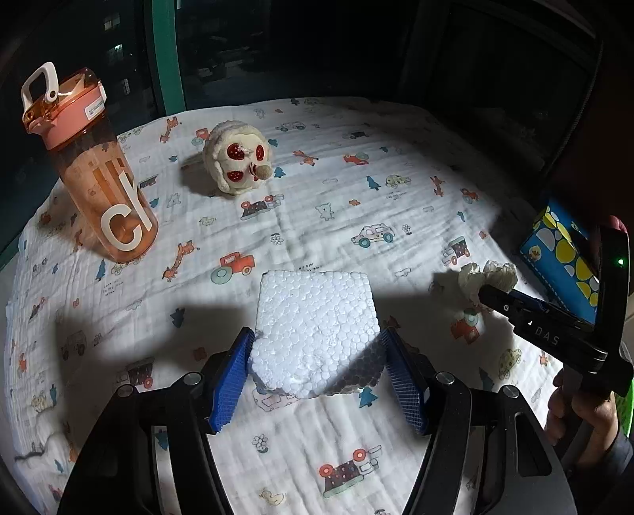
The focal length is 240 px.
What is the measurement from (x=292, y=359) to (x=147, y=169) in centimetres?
39.9

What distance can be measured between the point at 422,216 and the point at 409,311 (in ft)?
0.463

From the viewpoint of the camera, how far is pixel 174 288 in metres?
0.212

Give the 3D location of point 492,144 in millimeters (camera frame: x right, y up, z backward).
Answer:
(454, 323, -443)

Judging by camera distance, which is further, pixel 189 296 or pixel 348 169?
pixel 348 169

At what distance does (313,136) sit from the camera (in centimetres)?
38.3

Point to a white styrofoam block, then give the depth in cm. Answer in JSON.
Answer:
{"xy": [315, 331], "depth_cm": 10.9}

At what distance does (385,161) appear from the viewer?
14.12 inches

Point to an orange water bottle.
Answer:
[93,170]

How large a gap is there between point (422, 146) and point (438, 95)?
30.0cm

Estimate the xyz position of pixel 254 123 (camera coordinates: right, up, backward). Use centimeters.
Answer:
(-11.3, 27.0, -38.3)

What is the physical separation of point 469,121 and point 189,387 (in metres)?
0.747

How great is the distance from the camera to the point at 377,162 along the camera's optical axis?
0.354 meters

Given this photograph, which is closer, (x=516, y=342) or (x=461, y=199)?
(x=516, y=342)

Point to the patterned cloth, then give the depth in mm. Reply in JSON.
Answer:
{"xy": [317, 198], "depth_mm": 293}

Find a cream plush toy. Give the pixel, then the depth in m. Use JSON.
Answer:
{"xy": [238, 163], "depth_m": 0.238}

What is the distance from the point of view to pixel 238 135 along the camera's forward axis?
0.751ft

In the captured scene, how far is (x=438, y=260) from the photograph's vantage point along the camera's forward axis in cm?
25.7

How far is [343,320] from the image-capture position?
0.370 ft

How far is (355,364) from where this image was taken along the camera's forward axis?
0.103 m
